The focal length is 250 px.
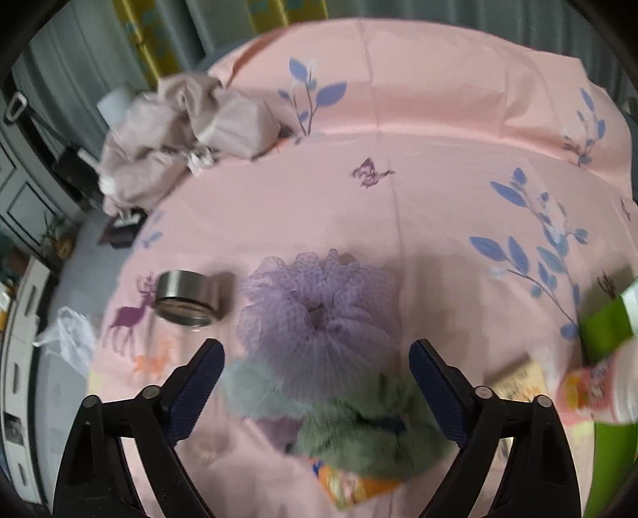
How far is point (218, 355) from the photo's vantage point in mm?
102

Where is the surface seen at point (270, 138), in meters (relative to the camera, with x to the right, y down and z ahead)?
(-0.073, -0.212, 0.343)

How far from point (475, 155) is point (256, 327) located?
367mm

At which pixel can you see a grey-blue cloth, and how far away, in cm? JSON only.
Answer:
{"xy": [255, 391], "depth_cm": 16.7}

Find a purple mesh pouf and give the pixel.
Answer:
(319, 307)

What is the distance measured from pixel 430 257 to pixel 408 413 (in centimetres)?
14.3

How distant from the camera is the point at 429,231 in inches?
8.95

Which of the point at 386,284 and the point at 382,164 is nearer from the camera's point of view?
the point at 386,284

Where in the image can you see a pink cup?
[594, 391]

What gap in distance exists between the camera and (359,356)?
0.440ft

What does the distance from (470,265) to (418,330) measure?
3.34 inches

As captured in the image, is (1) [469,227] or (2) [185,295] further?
(1) [469,227]

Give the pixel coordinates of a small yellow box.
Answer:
(518, 383)

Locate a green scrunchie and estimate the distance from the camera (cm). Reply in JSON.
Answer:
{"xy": [359, 438], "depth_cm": 11.8}

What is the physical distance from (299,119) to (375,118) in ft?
0.444

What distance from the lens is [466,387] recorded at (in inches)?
2.69

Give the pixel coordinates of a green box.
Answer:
(606, 327)

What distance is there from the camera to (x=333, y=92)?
326mm

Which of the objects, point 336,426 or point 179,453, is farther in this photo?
point 179,453

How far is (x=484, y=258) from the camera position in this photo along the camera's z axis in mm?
201

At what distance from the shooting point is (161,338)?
0.222 metres

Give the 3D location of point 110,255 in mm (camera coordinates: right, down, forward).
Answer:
(-1151, -98, 1011)

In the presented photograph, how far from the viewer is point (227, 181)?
330mm
